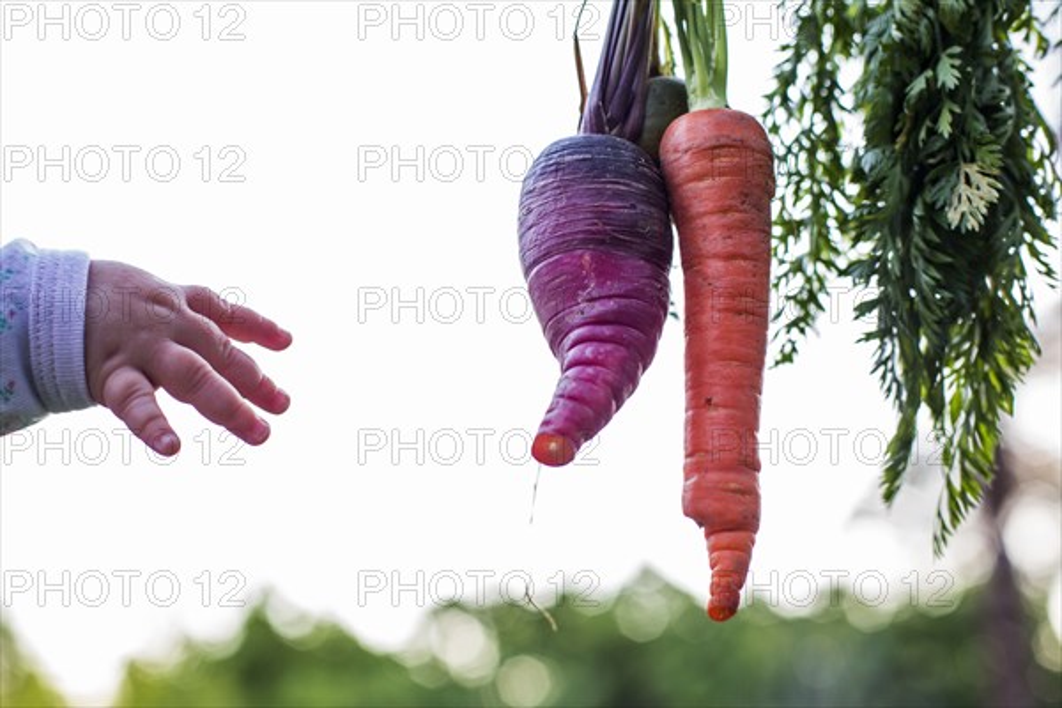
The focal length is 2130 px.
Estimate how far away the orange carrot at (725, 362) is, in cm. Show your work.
Opposite edges: (706, 110), (735, 614)
Actual size ~ 18.8 cm
Size in pixels = sqrt((735 - 706)**2 + (614 - 110)**2) = 505 px
Depth = focal length * actual size / size in pixels = 2130 * 18.8 / 505 = 79.3 cm
